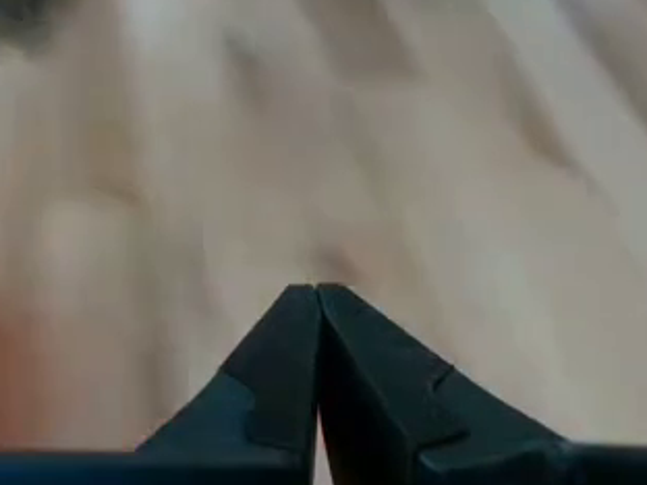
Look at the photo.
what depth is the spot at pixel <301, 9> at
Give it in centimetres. 34.0 cm
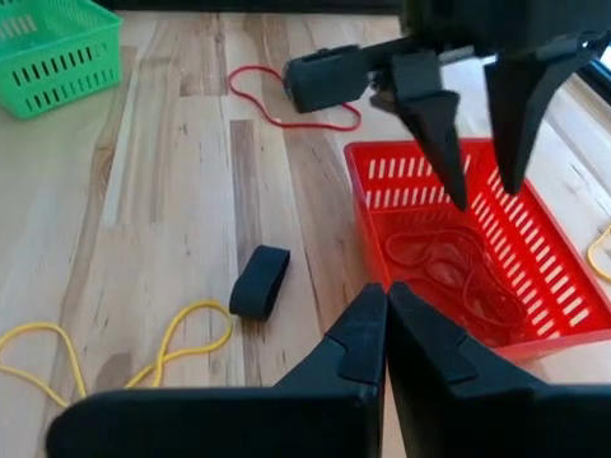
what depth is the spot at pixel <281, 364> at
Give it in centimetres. 22.9 cm
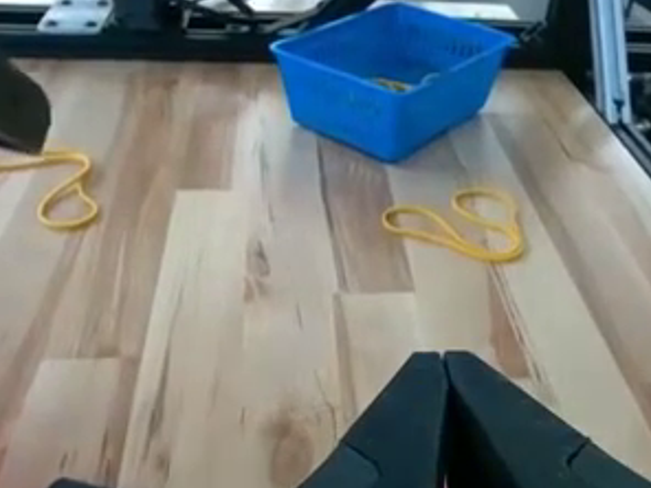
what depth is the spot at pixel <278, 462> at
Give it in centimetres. 28.0 cm
